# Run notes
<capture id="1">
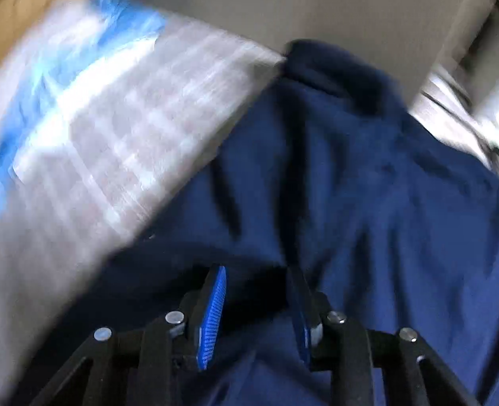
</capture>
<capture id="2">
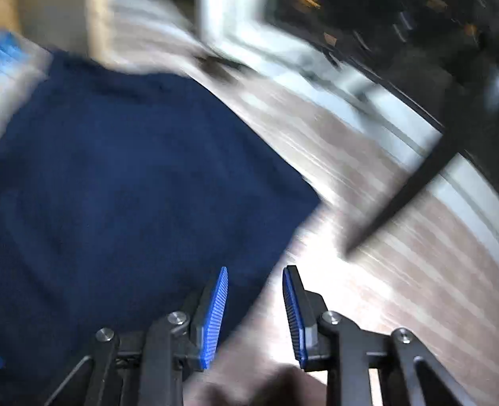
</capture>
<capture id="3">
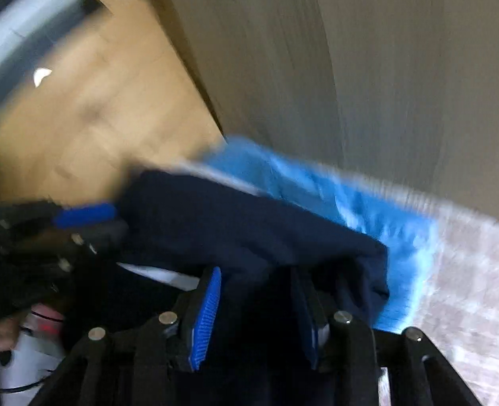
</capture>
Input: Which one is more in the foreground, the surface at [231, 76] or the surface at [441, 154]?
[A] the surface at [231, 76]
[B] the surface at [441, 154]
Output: B
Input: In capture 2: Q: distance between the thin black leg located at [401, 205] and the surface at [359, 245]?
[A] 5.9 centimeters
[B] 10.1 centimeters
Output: A
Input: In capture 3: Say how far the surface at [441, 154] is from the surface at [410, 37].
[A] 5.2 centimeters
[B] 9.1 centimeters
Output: B
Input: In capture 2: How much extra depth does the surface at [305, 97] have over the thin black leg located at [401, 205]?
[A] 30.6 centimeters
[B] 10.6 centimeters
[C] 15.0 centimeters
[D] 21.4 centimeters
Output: B
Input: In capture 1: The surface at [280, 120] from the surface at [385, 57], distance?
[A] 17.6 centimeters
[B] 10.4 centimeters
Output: B
